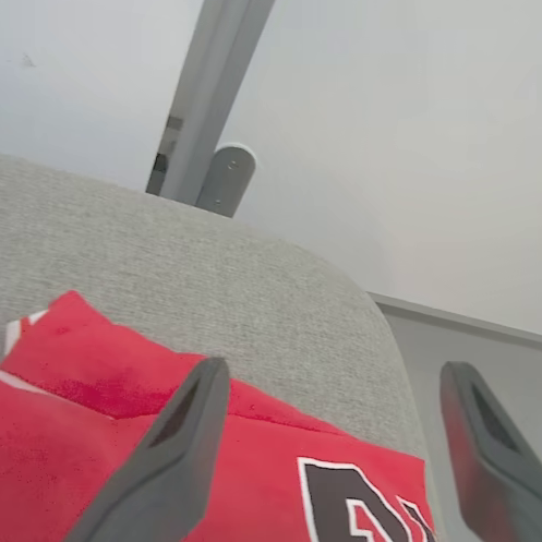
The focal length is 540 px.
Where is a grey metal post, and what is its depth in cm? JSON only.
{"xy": [224, 53], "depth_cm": 44.6}
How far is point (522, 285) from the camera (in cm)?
76.5
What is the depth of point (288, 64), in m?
0.472
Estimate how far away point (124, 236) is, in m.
0.285
